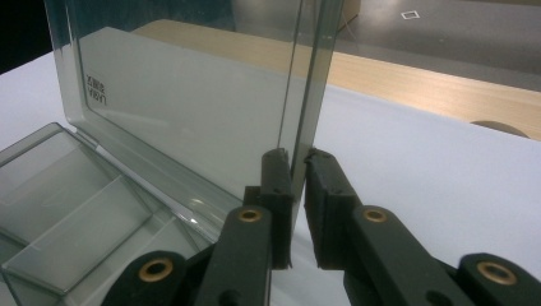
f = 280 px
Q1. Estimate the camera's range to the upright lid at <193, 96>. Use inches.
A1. Around 5.1 in.

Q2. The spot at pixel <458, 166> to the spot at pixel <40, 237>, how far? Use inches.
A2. They're about 9.5 in apart.

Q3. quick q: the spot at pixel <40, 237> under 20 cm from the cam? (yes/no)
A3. Yes.

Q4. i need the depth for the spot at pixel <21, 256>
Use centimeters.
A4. I'd estimate 12.7 cm.

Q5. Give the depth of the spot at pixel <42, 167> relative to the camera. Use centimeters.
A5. Estimated at 20.2 cm.

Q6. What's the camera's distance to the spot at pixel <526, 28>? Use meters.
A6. 1.539 m or so.

